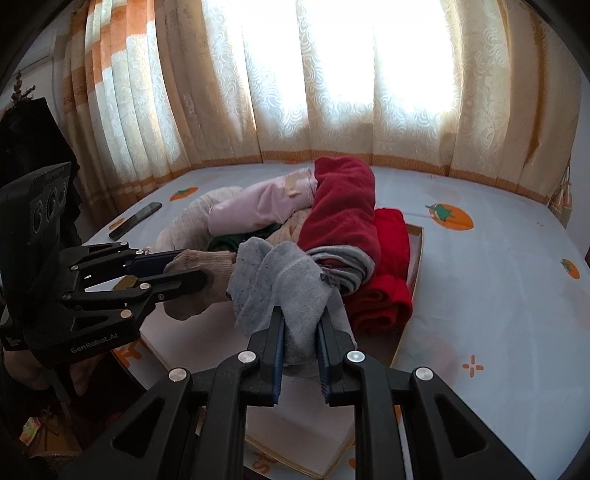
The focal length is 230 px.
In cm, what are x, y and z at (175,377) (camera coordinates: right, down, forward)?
(-4.2, 4.2, 6.2)

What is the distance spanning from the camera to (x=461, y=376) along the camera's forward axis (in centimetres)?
12.3

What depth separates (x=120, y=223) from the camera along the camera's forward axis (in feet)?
1.57

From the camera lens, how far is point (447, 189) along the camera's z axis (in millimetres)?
369

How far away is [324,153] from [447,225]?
0.36 metres

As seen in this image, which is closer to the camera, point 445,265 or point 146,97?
point 445,265

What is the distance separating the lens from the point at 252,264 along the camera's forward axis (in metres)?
0.14

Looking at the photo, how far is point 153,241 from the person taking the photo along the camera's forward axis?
0.36 metres

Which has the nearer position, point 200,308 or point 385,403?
point 385,403

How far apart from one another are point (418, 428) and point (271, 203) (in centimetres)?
22.1

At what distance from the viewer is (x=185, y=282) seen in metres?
0.15

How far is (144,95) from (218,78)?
15.05 inches

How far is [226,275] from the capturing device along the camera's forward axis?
0.17 metres

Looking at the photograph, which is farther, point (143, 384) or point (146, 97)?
point (146, 97)

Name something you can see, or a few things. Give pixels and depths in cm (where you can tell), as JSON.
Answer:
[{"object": "grey underwear", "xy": [280, 284], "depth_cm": 11.5}, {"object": "dark red roll", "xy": [343, 207], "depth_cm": 17.0}, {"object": "phone", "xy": [135, 220], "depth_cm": 45.3}, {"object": "tomato-print tablecloth", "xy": [498, 288]}]

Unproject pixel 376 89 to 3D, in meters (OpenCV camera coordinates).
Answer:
(0.164, -0.342, 0.359)

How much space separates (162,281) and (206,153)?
0.69 m

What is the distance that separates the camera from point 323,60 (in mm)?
354
